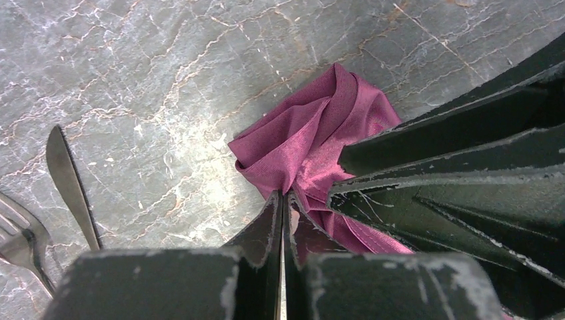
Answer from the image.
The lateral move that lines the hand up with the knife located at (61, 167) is 13.0 cm left.
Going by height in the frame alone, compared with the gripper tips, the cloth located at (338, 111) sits higher.
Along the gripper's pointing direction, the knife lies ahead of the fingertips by 2.3 cm.
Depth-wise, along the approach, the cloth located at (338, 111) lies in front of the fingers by 3.1 cm.
